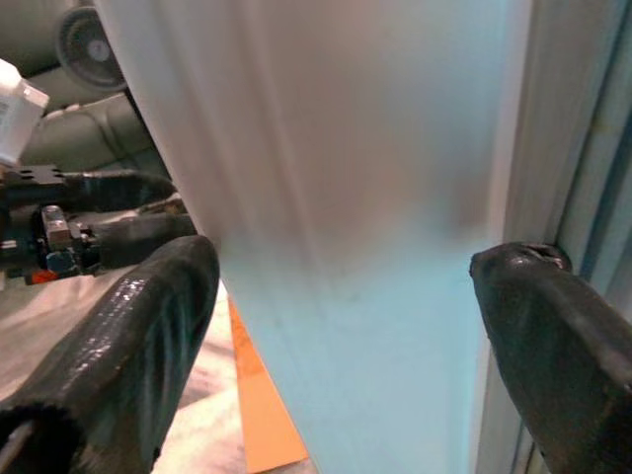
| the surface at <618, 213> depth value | 3.5 in |
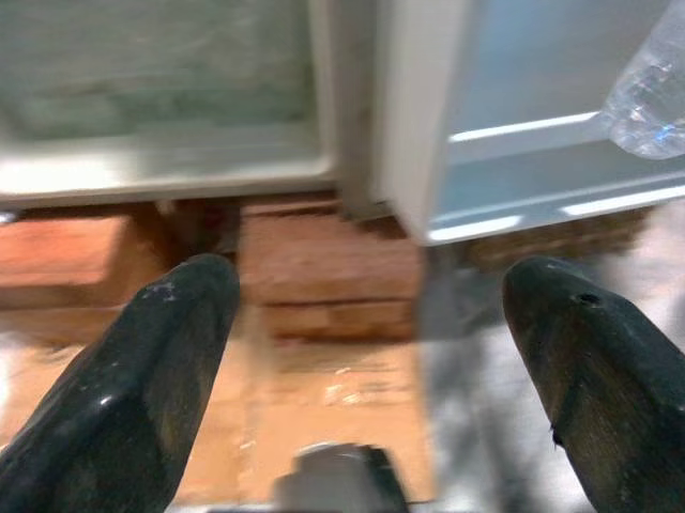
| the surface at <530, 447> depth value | 23.1 in |
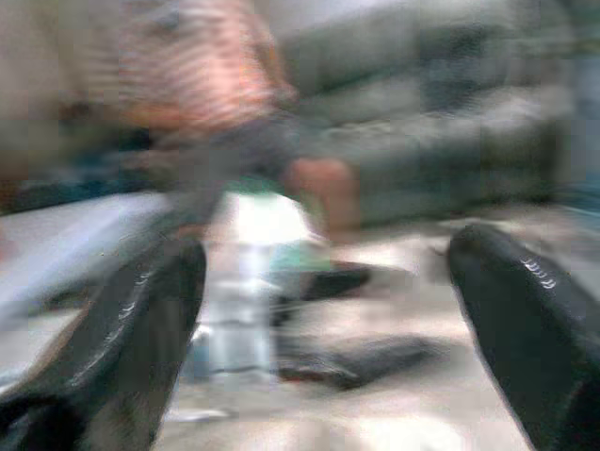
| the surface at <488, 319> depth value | 3.4 in |
